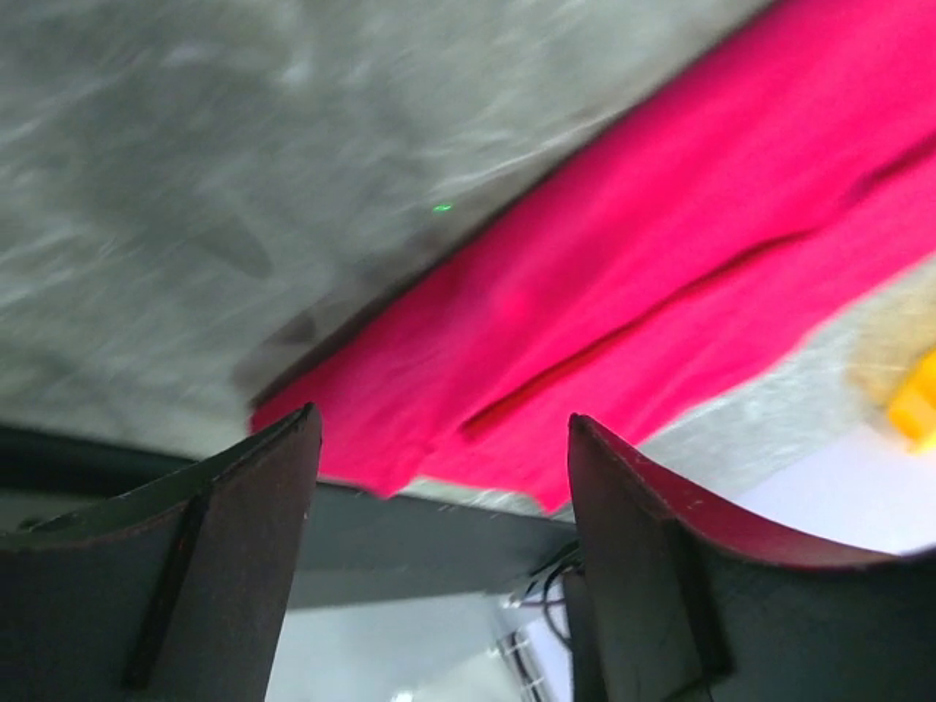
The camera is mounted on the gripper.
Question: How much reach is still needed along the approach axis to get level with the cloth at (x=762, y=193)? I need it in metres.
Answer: Approx. 0.086 m.

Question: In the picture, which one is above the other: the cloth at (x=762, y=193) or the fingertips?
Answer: The cloth at (x=762, y=193) appears above the fingertips in the picture.

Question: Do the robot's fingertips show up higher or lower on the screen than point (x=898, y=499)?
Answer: The robot's fingertips are higher in the photo.

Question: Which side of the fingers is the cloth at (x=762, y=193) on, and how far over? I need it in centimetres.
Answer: About 10.6 cm right, I think.

